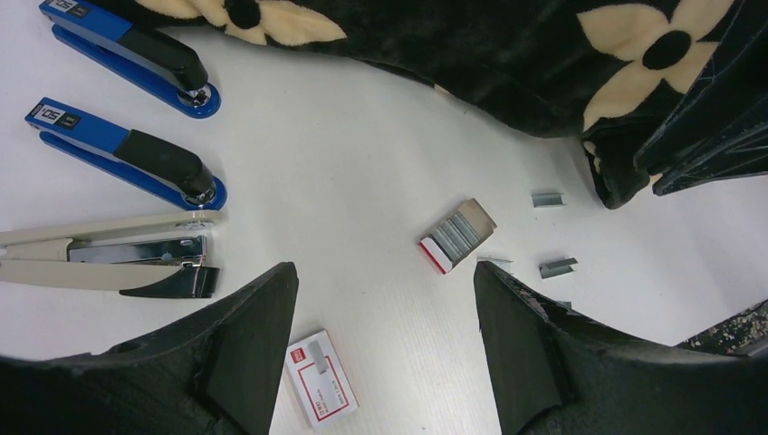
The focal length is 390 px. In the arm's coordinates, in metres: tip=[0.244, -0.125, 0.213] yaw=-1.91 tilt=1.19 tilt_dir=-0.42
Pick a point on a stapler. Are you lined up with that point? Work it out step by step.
Stapler: pixel (150, 59)
Where the gripper would land if it went straight down: (339, 309)
Gap right in the picture ≈ -0.160 m
Gap up in the picture ≈ 0.186 m
Picture right, in the arm's axes = (cos(yaw), sin(yaw)) = (cos(-1.91), sin(-1.91)) = (-0.333, -0.943)
Picture up, in the arm's axes = (-sin(yaw), cos(yaw)) = (0.943, -0.333)
Move = gap right × picture right + gap up × picture up = -0.160 × (-0.333, -0.943) + 0.186 × (0.943, -0.333) = (0.229, 0.089) m
Goal = tip + move = (0.244, -0.125) + (0.229, 0.089) = (0.473, -0.036) m
Distance to move = √(0.229² + 0.089²) = 0.246 m
Lined up (within 0.02 m)? 0.246 ≥ 0.02, so no
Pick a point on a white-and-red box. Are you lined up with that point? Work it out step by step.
White-and-red box: pixel (321, 384)
Where the gripper would land if it went straight down: (339, 309)
Gap right in the picture ≈ -0.015 m
Gap up in the picture ≈ -0.060 m
Picture right, in the arm's axes = (cos(yaw), sin(yaw)) = (cos(-1.91), sin(-1.91)) = (-0.333, -0.943)
Picture up, in the arm's axes = (-sin(yaw), cos(yaw)) = (0.943, -0.333)
Move = gap right × picture right + gap up × picture up = -0.015 × (-0.333, -0.943) + (-0.060) × (0.943, -0.333) = (-0.052, 0.034) m
Goal = tip + move = (0.244, -0.125) + (-0.052, 0.034) = (0.192, -0.091) m
Distance to move = √((-0.052)² + 0.034²) = 0.062 m
Lined up (within 0.02 m)? 0.062 ≥ 0.02, so no
